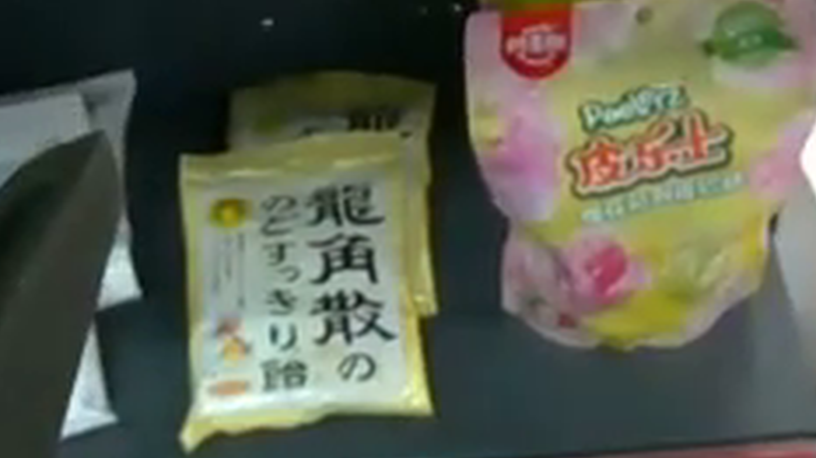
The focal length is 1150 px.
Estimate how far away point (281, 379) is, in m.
0.612
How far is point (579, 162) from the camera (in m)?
0.562
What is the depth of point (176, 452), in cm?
60.7
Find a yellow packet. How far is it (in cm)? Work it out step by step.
Location: (295, 208)
Edge pixels: (192, 296), (409, 283)
Size in pixels = √((409 − 192)² + (296 − 283)²) = 217 px
Physical size ≈ 12.2 cm
Distance = focal length × physical size / size in pixels = 1150 × 12.2 / 217 = 64.7 cm
